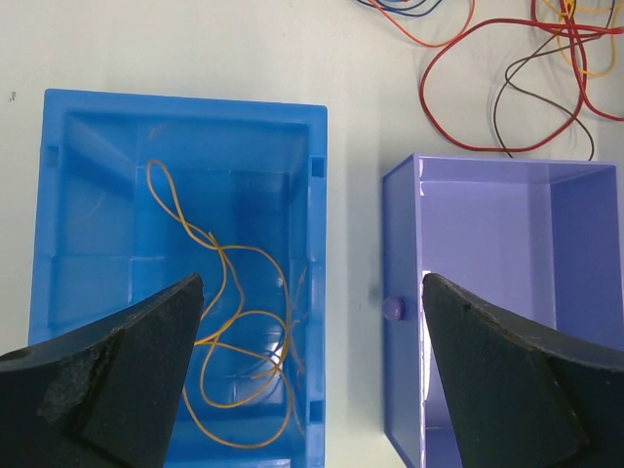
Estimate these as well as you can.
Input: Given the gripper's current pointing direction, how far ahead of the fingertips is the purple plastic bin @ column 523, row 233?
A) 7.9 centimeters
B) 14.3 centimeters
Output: B
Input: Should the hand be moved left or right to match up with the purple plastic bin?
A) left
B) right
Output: B
